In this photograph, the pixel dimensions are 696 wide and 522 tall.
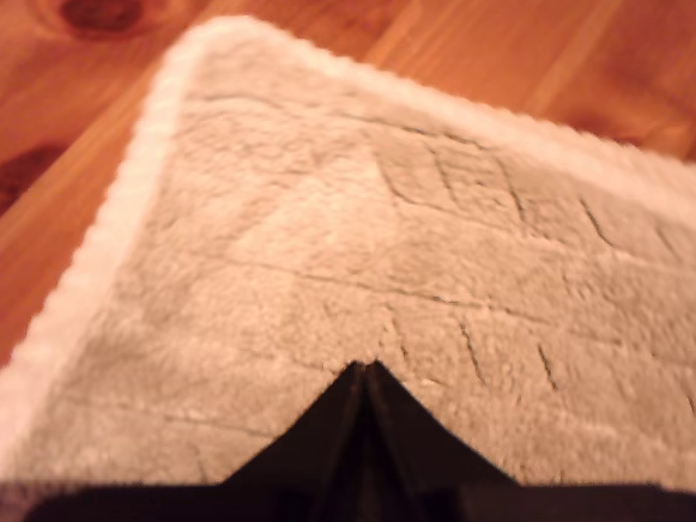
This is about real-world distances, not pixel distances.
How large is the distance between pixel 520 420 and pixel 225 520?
0.104 m

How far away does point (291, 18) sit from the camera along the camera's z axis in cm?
16.9

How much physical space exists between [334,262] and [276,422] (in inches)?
1.76

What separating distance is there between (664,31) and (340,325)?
0.140 metres

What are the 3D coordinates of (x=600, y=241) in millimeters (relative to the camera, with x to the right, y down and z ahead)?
(72, -6, 155)

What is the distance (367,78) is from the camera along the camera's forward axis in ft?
0.541

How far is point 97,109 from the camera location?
0.519 feet

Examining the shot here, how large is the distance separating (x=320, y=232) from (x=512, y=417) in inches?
2.78

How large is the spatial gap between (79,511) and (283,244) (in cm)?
10.0

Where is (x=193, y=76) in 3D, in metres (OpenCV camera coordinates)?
(-0.046, -0.055, 0.163)

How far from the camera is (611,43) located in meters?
0.172

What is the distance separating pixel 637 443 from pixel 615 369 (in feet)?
0.064

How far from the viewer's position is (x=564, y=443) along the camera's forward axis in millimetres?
139

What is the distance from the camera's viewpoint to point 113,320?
14.4cm

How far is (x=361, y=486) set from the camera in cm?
11.0

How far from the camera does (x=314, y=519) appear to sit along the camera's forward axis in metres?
0.073

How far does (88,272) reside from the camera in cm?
14.6

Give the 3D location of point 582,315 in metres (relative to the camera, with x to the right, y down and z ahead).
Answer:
(0.064, 0.015, 0.149)
